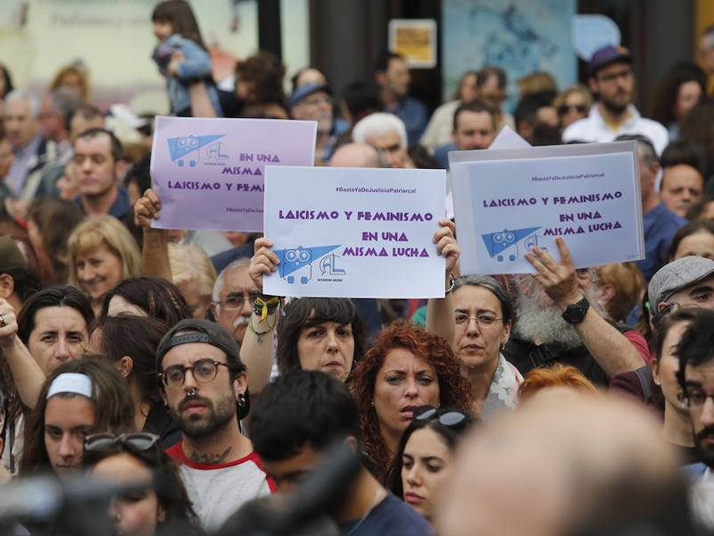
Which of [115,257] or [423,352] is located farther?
[115,257]

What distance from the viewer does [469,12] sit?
29187 millimetres

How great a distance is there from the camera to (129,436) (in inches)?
345

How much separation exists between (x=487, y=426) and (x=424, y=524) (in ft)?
10.8

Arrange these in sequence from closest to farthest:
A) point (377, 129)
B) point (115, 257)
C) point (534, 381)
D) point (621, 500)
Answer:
point (621, 500) < point (534, 381) < point (115, 257) < point (377, 129)

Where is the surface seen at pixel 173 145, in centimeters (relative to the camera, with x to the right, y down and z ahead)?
(-95, -63, 1298)

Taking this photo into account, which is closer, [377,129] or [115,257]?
[115,257]

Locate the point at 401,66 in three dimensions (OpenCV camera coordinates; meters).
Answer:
(0.44, -2.00, 25.00)

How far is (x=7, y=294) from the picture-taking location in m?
13.3

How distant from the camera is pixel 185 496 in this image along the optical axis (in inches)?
339

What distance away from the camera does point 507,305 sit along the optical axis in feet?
40.2

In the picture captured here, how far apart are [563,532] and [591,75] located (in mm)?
17723

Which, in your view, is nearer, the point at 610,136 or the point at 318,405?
the point at 318,405

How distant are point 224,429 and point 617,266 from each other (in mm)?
4609

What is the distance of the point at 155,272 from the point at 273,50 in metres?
12.8

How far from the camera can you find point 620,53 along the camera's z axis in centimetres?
2041

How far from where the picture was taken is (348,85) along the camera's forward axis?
982 inches

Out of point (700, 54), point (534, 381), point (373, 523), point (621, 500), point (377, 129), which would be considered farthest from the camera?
point (700, 54)

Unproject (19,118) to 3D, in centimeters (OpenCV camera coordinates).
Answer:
(-324, -143, 2413)

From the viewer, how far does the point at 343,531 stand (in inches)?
284

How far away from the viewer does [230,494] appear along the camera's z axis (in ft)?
31.5

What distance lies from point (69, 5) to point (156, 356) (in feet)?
57.6

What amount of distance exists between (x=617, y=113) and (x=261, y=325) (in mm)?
9457
